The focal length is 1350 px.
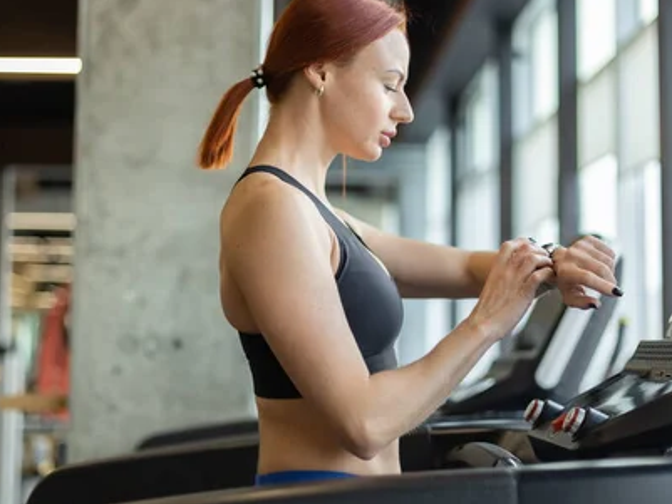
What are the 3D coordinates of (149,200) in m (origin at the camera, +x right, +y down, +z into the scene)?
(-0.50, -0.14, 3.64)

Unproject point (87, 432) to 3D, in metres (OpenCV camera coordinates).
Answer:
(-0.65, 0.48, 3.57)

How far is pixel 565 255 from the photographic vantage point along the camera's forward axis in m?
1.54

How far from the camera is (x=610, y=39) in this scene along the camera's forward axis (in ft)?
20.1

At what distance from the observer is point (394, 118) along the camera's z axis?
1.65 meters

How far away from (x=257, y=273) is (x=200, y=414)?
2.22 meters

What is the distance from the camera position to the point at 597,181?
646 centimetres

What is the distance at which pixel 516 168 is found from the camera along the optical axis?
8361 mm

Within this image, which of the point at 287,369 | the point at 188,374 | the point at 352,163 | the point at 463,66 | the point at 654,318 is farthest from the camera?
the point at 352,163

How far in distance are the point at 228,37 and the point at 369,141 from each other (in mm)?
2173

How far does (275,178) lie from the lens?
154 centimetres

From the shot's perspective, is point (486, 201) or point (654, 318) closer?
point (654, 318)

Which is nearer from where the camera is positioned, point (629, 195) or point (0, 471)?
point (629, 195)

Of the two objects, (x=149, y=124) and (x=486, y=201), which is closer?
(x=149, y=124)

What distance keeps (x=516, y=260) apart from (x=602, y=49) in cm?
502

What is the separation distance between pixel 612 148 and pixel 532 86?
233 cm

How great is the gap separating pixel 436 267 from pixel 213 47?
1.96 meters

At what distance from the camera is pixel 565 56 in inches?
256

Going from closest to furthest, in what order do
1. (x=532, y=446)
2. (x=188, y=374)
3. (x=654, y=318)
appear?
1. (x=532, y=446)
2. (x=188, y=374)
3. (x=654, y=318)

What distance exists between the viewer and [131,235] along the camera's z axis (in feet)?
11.9

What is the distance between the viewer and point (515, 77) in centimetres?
863

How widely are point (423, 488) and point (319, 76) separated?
59 centimetres

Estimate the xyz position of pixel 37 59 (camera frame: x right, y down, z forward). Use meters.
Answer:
(-1.93, -1.25, 8.71)
